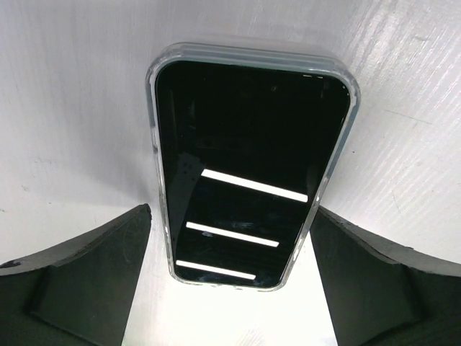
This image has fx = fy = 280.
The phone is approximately 71 mm in width.
